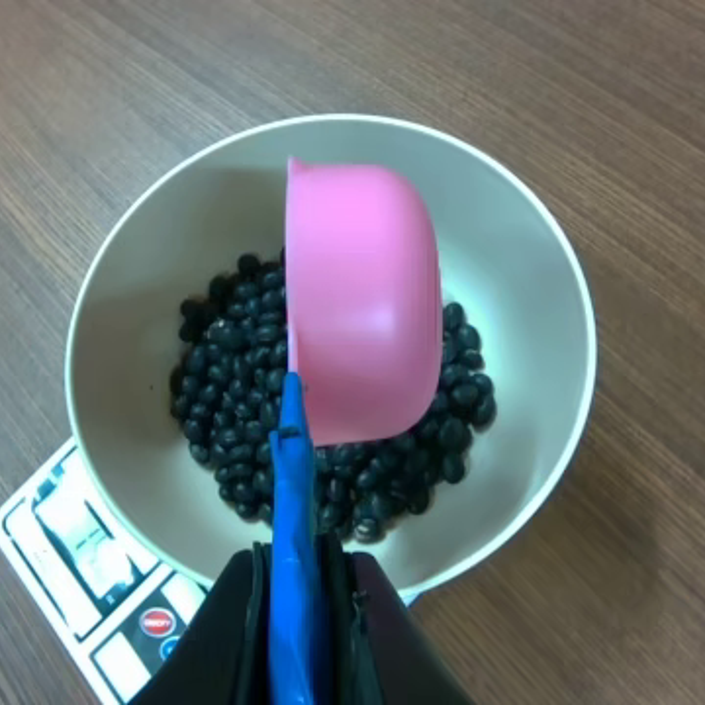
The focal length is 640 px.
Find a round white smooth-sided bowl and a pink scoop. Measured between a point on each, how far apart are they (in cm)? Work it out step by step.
Round white smooth-sided bowl: at (206, 216), depth: about 24.9 cm
Pink scoop: at (363, 261), depth: about 13.8 cm
Gap in the image plane: about 6.1 cm
Depth gap = 24.9 - 13.8 = 11.1 cm
Straight-line distance = sqrt(gap in the image plane^2 + depth gap^2) = sqrt(6.1^2 + 11.1^2) = 12.7 cm
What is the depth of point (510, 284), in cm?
23.3
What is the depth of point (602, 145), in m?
0.327
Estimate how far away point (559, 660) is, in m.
0.246
